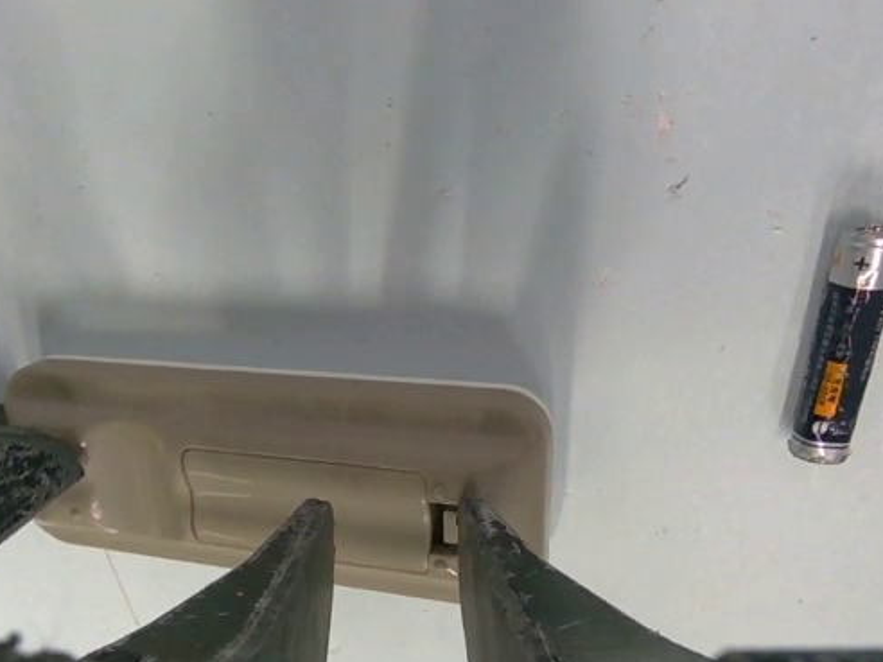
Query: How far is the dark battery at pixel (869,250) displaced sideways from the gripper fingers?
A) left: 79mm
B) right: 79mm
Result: B
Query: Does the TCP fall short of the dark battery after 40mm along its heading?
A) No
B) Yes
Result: A
